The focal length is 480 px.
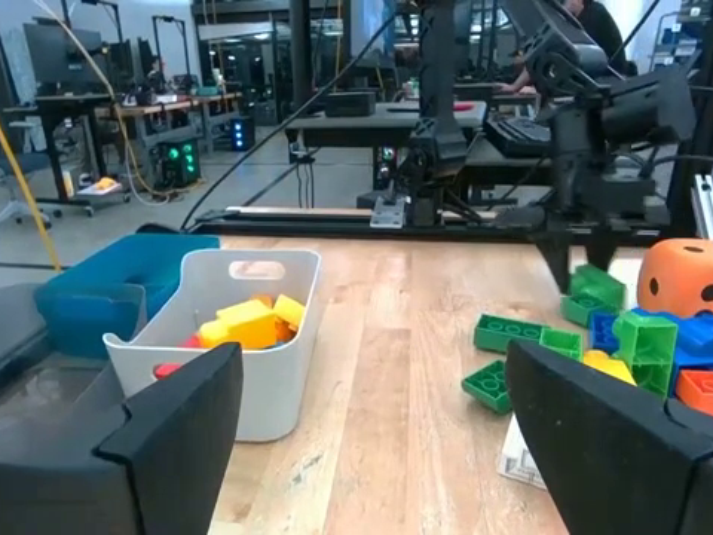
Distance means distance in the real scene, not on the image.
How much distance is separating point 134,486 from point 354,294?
0.52 m

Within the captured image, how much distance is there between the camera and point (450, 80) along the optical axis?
0.69 m

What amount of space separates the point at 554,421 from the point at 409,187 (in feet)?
2.25

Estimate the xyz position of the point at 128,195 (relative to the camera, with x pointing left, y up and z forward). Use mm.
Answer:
(2152, 678, 4395)

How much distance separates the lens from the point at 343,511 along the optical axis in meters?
0.29

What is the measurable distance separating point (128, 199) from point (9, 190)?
1.13m

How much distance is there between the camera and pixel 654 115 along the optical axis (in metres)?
0.47

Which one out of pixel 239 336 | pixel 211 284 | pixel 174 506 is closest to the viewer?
pixel 174 506

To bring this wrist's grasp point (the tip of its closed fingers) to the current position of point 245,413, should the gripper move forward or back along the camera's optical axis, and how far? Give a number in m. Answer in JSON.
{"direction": "forward", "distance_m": 0.218}

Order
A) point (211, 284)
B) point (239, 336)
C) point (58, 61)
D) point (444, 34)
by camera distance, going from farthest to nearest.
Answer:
point (58, 61)
point (444, 34)
point (211, 284)
point (239, 336)

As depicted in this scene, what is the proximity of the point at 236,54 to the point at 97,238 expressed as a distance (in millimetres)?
2365

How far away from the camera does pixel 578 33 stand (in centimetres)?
54.8

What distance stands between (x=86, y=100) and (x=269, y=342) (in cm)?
385.7

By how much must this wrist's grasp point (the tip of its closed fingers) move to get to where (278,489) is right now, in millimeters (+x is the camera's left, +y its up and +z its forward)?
(54, -124, 197)

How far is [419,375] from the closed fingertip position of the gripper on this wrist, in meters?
0.33

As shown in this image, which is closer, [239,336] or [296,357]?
[296,357]

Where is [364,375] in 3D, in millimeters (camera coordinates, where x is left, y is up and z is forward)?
(-6, -95, 426)

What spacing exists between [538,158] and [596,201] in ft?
1.87

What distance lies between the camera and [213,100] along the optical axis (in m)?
4.74

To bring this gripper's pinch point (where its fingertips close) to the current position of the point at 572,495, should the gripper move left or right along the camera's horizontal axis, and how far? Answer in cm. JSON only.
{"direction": "right", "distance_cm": 3.4}

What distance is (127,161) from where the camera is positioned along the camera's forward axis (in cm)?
441.8

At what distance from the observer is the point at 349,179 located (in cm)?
381.6

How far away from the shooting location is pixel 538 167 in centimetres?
103.1

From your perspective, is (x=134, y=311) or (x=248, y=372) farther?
(x=134, y=311)

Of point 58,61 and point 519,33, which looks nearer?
point 519,33

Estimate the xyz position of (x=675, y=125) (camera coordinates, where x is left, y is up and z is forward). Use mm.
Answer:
(-299, 133, 470)

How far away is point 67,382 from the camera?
16.10 inches
